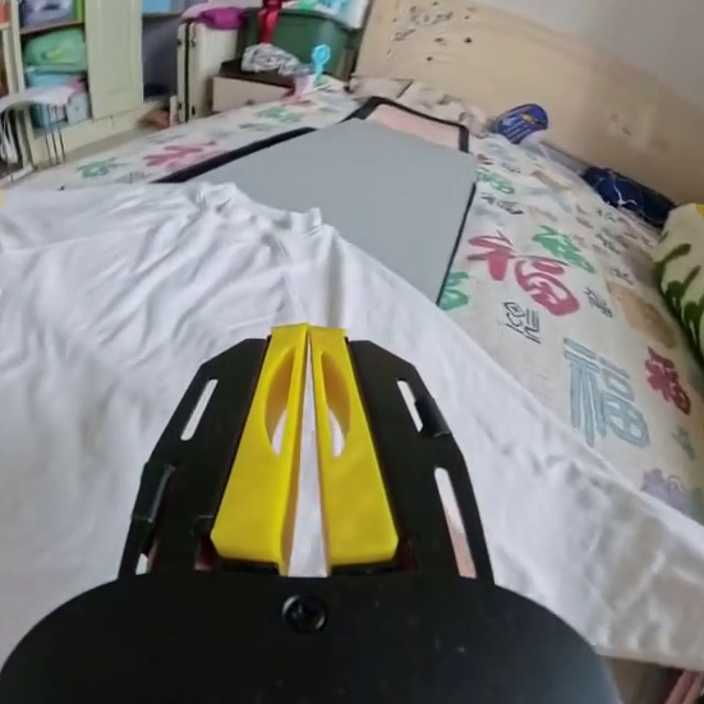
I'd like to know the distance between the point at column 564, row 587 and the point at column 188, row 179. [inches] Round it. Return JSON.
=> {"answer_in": 40}
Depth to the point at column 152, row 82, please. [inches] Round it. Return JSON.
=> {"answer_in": 104}
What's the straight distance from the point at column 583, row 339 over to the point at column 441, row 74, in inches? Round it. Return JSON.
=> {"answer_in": 90}
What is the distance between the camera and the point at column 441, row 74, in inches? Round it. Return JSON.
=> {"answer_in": 79}
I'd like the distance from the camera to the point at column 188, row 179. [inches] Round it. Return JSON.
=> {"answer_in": 29}
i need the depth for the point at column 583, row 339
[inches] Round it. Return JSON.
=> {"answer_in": 25}
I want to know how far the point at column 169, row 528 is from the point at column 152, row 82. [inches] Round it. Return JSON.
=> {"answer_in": 165}
